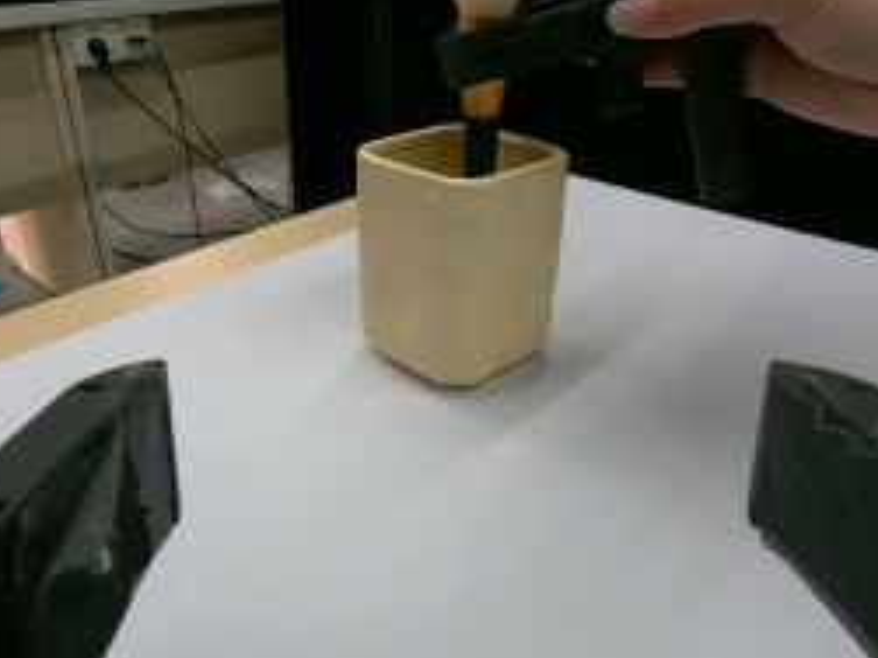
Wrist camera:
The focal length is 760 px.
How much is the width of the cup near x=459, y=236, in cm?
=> about 9.9 centimetres
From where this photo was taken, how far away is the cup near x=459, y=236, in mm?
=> about 337 millimetres
